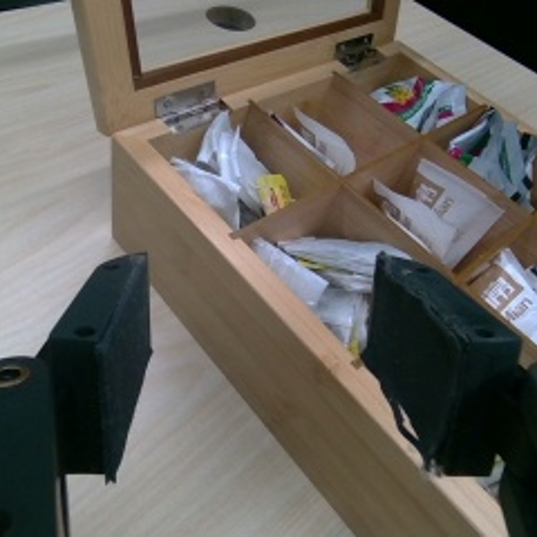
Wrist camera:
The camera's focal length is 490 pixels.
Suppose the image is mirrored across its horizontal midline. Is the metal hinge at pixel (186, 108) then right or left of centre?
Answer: left
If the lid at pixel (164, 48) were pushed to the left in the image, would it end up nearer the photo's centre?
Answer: no
